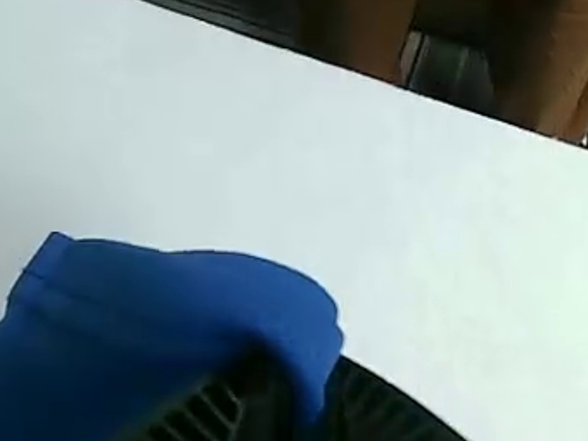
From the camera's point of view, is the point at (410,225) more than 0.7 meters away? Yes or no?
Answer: No.
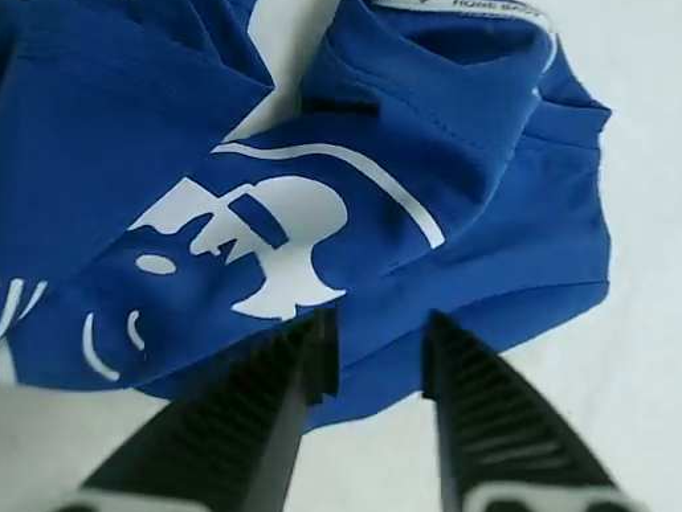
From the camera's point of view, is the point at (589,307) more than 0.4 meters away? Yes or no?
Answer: No.
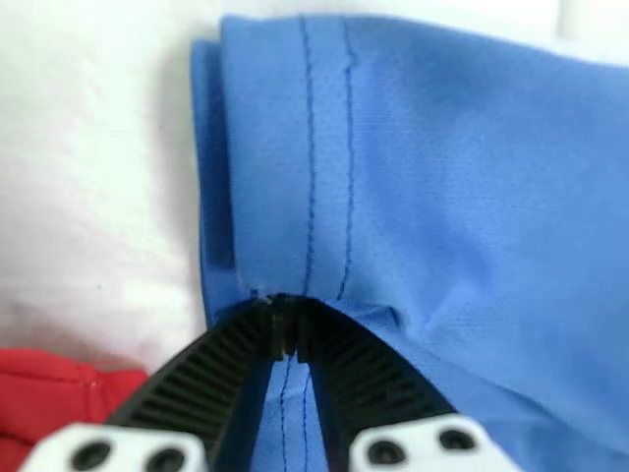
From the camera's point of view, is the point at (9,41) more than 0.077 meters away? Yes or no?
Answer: Yes.
